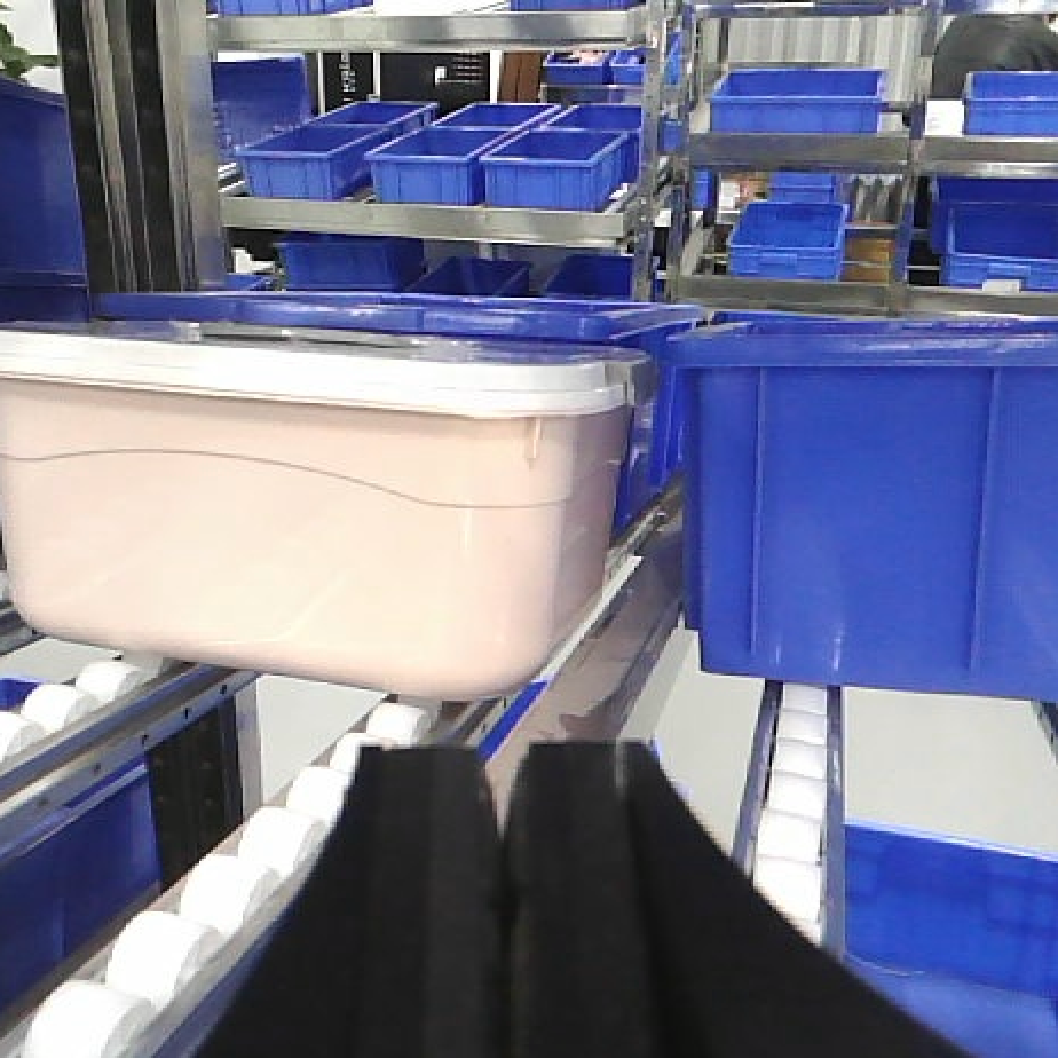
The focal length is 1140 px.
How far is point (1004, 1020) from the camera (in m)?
1.03
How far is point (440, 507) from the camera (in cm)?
46.3
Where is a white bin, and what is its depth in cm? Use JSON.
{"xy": [298, 516], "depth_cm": 48.6}
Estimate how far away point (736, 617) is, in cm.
55.4
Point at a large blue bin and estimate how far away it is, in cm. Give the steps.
Location: (940, 502)
Opposite edges: (949, 330), (949, 692)
Size in the image = 692 − 330 = 362 px
True size ≈ 16.6 cm
Depth = focal length × true size / size in the image = 1140 × 16.6 / 362 = 52.3 cm
